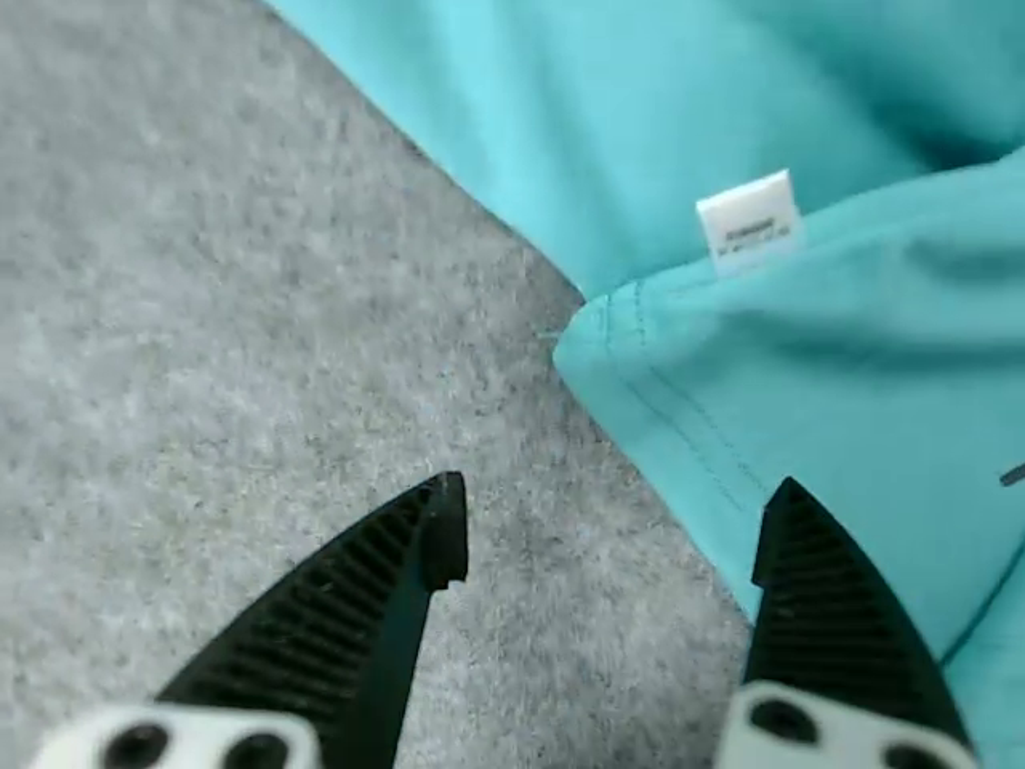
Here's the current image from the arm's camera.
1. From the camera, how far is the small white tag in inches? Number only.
5.3
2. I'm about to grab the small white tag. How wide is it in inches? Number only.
0.7
